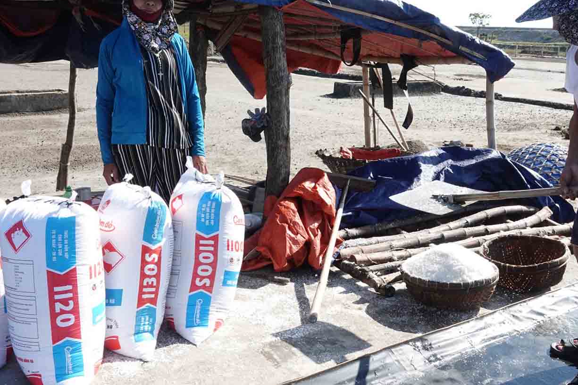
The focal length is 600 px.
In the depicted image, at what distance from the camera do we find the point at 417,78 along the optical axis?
18.9m

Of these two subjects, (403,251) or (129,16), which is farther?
(403,251)

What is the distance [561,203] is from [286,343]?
3535mm

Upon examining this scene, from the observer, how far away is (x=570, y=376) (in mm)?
2932

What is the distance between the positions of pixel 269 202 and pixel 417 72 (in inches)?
129

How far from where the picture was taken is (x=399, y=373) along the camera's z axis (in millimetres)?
2942

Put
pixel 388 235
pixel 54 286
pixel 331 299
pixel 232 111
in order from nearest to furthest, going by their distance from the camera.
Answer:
1. pixel 54 286
2. pixel 331 299
3. pixel 388 235
4. pixel 232 111

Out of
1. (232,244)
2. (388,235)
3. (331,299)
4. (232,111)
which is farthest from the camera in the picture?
(232,111)

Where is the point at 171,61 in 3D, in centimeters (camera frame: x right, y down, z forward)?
(-67, -75, 346)

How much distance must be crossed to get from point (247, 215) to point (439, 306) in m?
1.76

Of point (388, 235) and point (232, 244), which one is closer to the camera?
point (232, 244)

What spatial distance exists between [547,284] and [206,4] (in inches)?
143

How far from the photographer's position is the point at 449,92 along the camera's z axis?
1856cm

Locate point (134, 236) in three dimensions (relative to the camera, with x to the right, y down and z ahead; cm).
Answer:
(-72, 20, 283)

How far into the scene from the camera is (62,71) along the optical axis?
19358mm

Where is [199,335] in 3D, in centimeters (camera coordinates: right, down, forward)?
(-47, 75, 319)

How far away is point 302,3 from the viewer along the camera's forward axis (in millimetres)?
4425

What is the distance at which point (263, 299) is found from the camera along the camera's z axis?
12.5 feet

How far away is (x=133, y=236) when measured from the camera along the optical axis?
283 cm

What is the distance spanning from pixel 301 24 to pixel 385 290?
9.92 feet

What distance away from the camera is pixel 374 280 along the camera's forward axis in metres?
3.94

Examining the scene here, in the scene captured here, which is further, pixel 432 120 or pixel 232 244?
pixel 432 120

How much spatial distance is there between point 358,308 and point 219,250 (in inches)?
42.5
